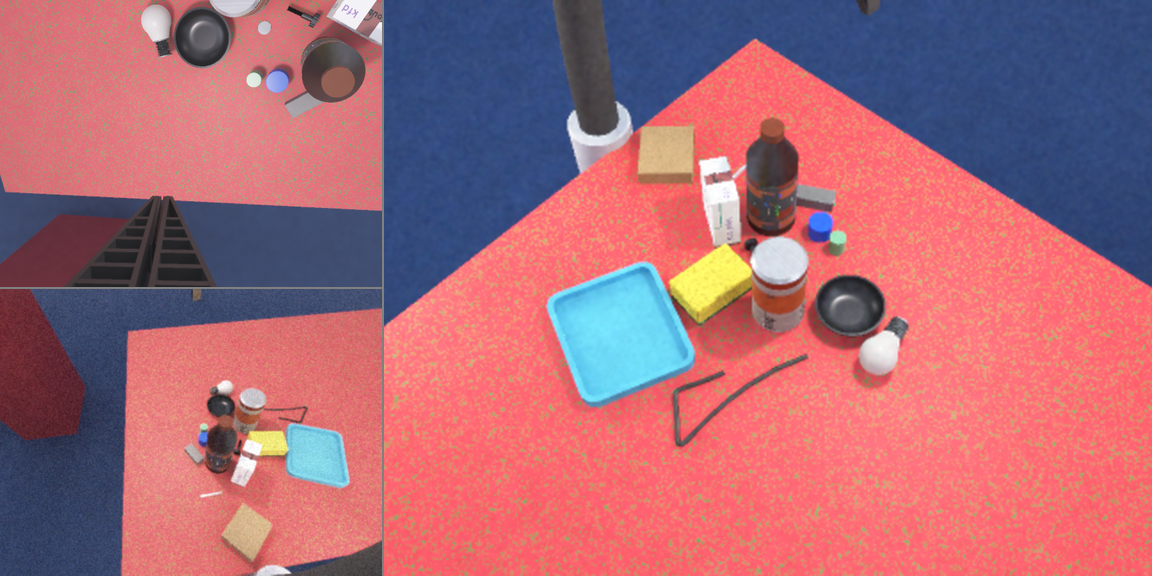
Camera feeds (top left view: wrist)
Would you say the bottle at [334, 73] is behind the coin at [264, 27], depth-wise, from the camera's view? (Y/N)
N.
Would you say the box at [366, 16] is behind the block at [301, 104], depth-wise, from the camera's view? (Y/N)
N.
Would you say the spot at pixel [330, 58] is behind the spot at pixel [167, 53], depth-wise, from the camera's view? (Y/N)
N.
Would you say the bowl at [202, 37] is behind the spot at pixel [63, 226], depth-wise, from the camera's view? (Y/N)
N.
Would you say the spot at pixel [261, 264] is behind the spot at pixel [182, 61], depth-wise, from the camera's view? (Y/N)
Y.
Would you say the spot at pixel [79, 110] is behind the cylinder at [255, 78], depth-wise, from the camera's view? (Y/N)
Y.
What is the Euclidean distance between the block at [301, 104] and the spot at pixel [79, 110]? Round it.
Around 0.40m, point to point.
